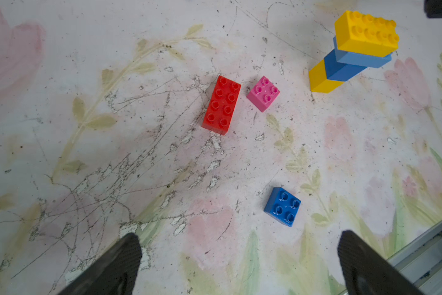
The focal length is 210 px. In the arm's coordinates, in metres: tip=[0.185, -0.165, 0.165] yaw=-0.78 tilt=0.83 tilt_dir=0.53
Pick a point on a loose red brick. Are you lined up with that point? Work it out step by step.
Loose red brick: at (222, 105)
Spot straight below the gripper: (202, 218)
Error right in the image ≈ 0.015 m
Error up in the image ≈ 0.122 m
Image right, in the arm's axes = (cos(yaw), sin(yaw)) = (cos(-0.78), sin(-0.78)) = (0.711, -0.703)
Image up, in the arm's axes = (-sin(yaw), cos(yaw)) = (0.703, 0.711)
Move = error right × image right + error up × image up = 0.015 × (0.711, -0.703) + 0.122 × (0.703, 0.711) = (0.096, 0.076) m
New position = tip + move = (0.185, -0.165) + (0.096, 0.076) = (0.281, -0.089) m
Distance to move = √(0.096² + 0.076²) = 0.122 m
Lined up (within 0.02 m)? 0.122 ≥ 0.02, so no
